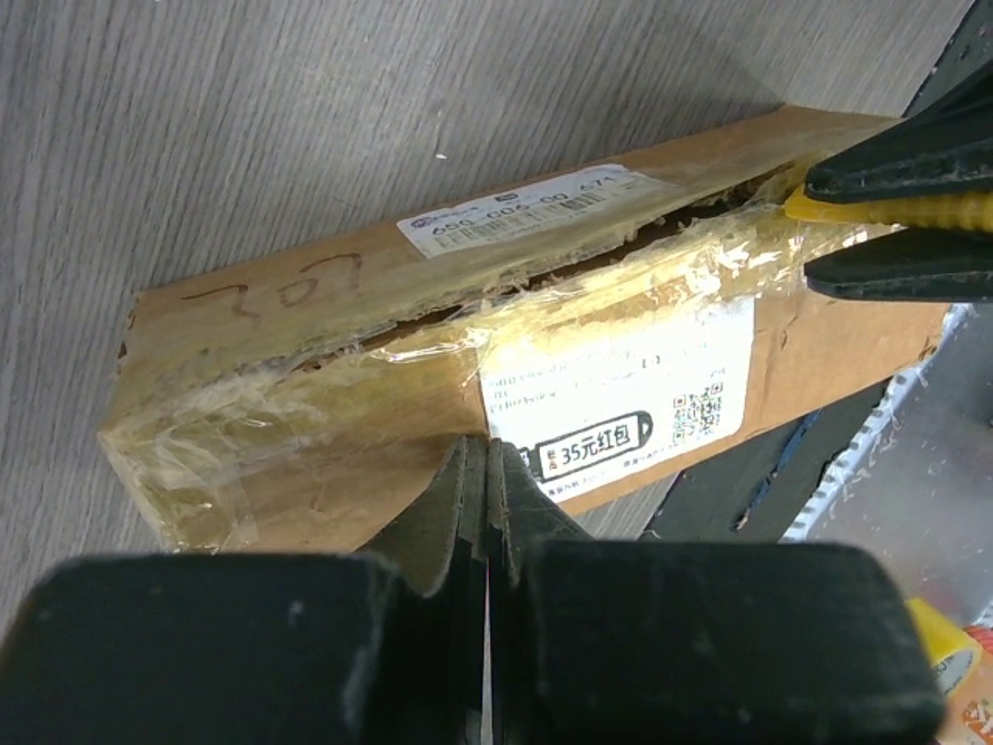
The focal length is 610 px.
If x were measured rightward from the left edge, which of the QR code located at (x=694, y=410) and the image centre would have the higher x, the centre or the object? The object
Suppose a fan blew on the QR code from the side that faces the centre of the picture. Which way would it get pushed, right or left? Right
